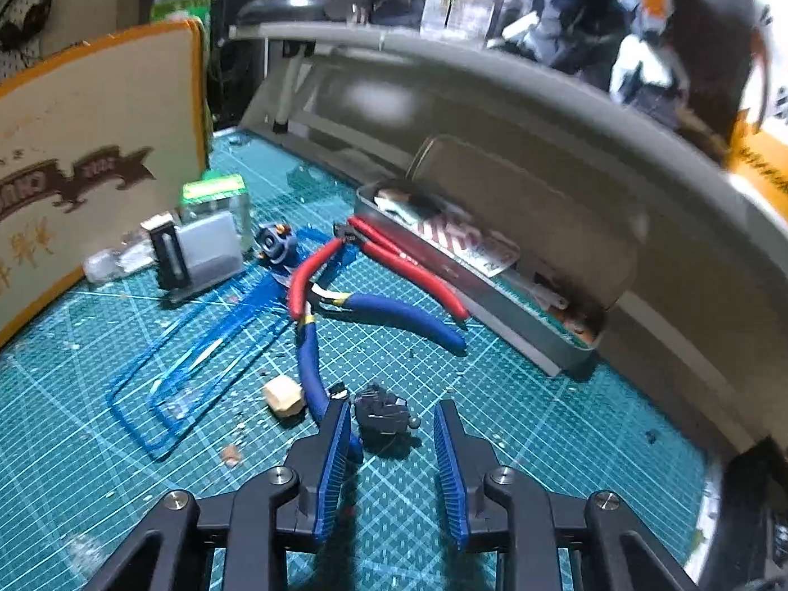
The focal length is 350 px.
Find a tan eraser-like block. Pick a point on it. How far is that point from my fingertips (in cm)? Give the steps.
Where the fingertips would meet: pixel (393, 419), depth ≈ 12.9 cm
Tan eraser-like block: pixel (282, 393), depth ≈ 14.1 cm
Forward = object depth - fingertip depth = 14.1 - 12.9 = 1.2 cm
Right of the fingertips ≈ -4.7 cm
Down from the fingertips ≈ -0.7 cm
Distance = sqrt(forward^2 + right^2 + down^2) = sqrt(1.2^2 + (-4.7)^2 + (-0.7)^2) = 4.9 cm
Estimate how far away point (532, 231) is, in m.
0.24
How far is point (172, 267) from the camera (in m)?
0.17
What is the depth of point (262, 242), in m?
0.20
